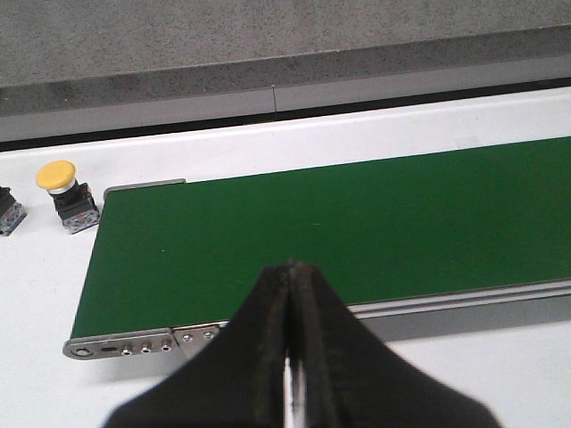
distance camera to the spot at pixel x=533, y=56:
545 millimeters
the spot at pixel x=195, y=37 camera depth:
559 millimeters
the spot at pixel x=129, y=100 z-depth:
538 millimeters
